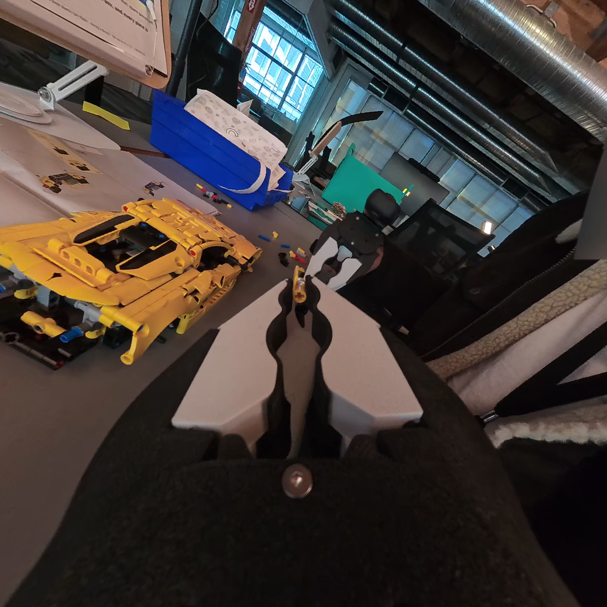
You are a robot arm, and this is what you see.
point (x=292, y=234) depth from viewpoint (cm) ... 62.9
depth at point (x=536, y=229) (cm) ... 33.4
point (x=294, y=29) distance from viewpoint (cm) ... 493.6
depth at point (x=494, y=259) (cm) ... 36.6
point (x=444, y=242)-to-point (x=594, y=132) depth gap (cm) ... 154.0
point (x=31, y=327) depth value (cm) ... 15.7
